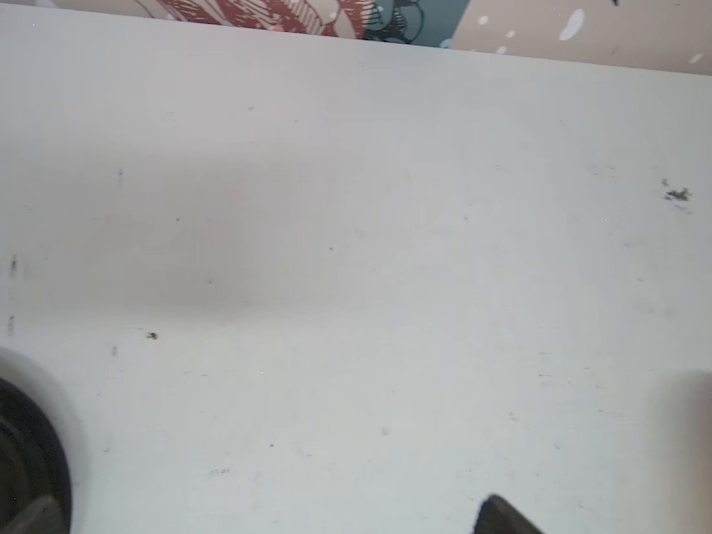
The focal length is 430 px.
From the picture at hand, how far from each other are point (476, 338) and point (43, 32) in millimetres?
395

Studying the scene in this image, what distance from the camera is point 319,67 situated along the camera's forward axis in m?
0.376

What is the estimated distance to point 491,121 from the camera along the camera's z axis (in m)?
0.415

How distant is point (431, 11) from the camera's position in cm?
41.8

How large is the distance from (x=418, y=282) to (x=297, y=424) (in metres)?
0.131

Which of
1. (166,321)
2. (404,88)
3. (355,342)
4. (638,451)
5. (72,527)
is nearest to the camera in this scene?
(72,527)

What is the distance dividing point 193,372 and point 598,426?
10.89 inches

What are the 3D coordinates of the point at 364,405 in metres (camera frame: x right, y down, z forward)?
(0.003, 0.083, 0.283)

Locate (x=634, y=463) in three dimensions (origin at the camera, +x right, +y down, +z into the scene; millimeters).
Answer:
(180, 123, 334)

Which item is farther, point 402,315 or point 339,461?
point 402,315

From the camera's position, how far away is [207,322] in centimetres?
26.5

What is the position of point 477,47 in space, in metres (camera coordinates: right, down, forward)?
(0.113, -0.202, 0.462)

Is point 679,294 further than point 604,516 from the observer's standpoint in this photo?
Yes

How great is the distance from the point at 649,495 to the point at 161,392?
1.060 ft

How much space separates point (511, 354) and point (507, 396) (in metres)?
0.029

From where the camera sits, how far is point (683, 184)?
460mm

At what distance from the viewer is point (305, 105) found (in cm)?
35.5

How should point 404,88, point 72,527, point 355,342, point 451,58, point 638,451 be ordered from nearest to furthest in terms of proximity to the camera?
point 72,527, point 355,342, point 638,451, point 404,88, point 451,58

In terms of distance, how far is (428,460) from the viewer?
284 millimetres

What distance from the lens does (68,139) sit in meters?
0.276

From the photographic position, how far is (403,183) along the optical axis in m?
0.359

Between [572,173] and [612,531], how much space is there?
25.8 centimetres

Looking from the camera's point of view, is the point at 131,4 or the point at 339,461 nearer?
the point at 339,461
